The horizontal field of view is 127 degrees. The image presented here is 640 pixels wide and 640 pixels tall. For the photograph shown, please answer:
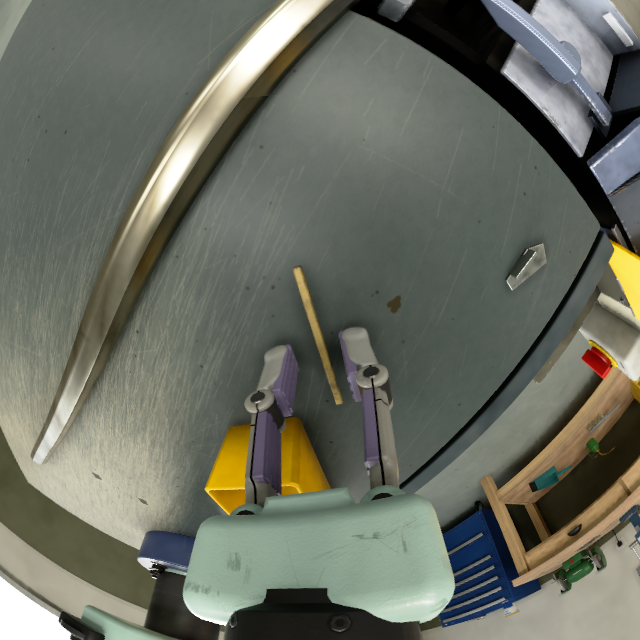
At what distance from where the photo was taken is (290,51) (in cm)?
8.2

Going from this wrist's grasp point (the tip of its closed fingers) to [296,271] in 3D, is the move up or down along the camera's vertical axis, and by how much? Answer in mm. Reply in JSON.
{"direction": "up", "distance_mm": 44}

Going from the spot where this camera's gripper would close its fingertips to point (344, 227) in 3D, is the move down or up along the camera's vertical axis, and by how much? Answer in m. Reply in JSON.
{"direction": "up", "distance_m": 0.063}

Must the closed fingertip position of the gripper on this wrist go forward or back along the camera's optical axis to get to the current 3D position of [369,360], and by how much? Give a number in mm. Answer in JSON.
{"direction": "back", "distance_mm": 18}

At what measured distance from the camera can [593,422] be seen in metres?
1.138

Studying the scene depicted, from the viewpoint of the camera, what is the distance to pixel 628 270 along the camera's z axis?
0.473ft

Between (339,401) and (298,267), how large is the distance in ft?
0.263

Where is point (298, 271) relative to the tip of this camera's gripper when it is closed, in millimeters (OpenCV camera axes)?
(-9, -44, 1)

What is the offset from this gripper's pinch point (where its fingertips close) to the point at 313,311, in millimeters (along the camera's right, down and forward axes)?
(-2, -26, 10)

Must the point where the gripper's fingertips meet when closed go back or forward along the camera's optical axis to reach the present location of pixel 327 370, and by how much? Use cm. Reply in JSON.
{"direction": "forward", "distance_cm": 2.4}

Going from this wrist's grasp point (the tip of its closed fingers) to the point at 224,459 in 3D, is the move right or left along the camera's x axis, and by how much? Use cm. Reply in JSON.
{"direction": "left", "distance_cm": 5.4}

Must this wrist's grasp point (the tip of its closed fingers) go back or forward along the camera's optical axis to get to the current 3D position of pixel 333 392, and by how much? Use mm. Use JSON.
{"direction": "forward", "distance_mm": 30}

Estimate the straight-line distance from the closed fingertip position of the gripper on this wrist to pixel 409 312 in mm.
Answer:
55

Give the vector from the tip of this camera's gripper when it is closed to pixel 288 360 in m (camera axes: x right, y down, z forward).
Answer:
(-0.014, -0.003, 0.002)

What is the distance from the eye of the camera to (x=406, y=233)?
0.412 feet

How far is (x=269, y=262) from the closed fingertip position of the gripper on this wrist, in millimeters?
54

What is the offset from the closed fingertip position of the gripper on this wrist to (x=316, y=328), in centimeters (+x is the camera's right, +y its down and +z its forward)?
(-0.1, -1.8, 1.3)

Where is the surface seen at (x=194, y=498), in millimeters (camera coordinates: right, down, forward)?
(-120, 170, 220)
